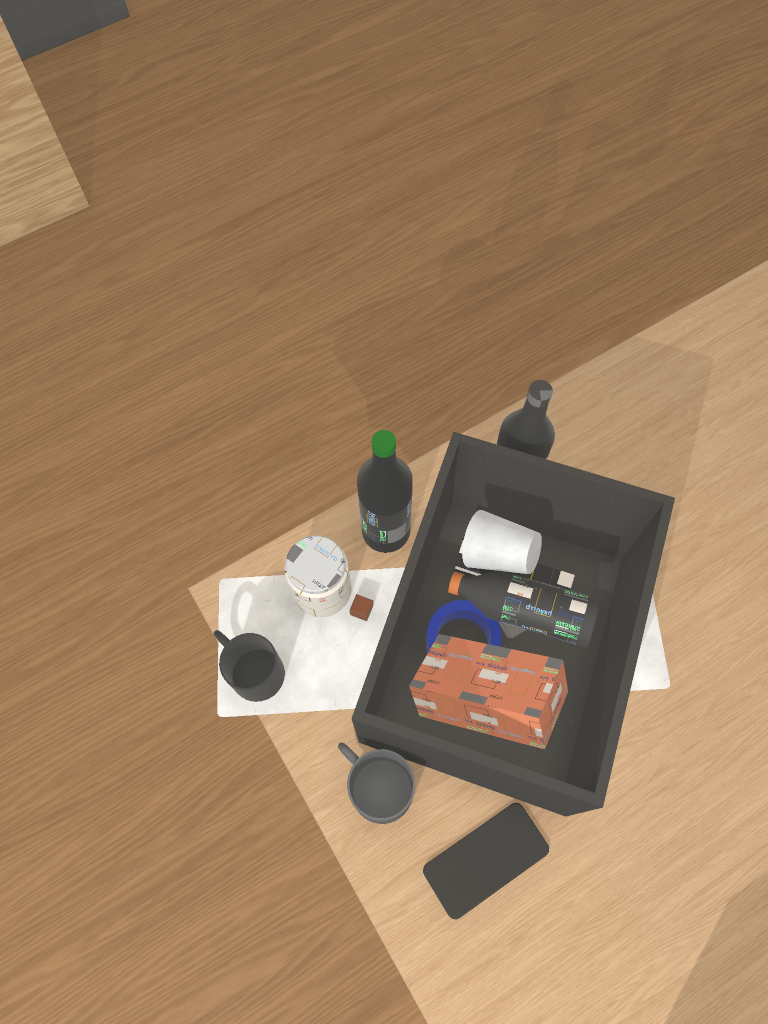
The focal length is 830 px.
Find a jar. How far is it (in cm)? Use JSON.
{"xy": [318, 576], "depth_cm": 114.1}
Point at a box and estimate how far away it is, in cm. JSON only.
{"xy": [491, 689], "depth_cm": 103.3}
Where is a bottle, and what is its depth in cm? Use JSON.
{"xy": [385, 496], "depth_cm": 110.2}
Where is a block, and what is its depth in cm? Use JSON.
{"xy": [361, 607], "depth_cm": 122.3}
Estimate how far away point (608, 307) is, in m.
2.323
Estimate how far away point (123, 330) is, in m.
2.312
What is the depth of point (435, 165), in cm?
253.0
